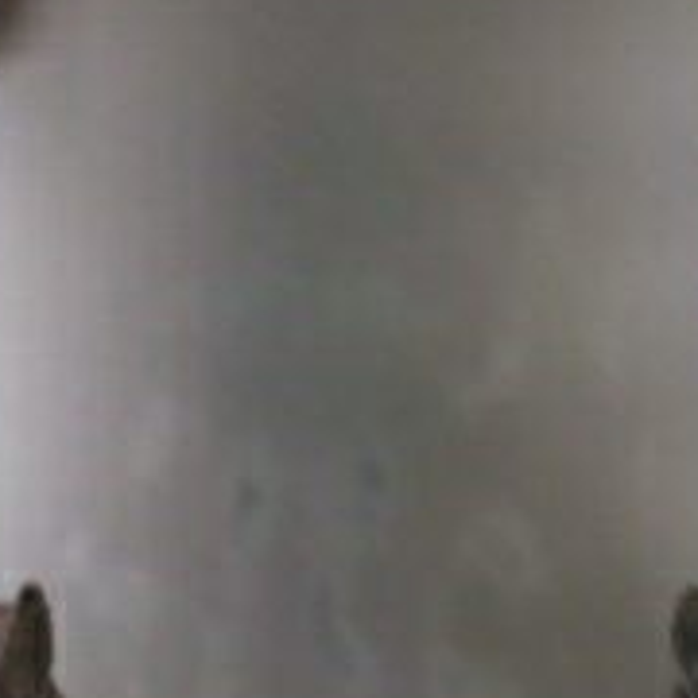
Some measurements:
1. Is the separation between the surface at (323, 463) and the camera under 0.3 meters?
yes
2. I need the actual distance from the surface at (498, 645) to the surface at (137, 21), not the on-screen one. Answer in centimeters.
approximately 16.5 centimeters
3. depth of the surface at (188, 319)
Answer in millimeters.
approximately 196 millimeters
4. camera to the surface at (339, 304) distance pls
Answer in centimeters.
approximately 19.8 centimeters
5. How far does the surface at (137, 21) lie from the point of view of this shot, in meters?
approximately 0.185 meters
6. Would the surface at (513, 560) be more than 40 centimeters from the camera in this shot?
no
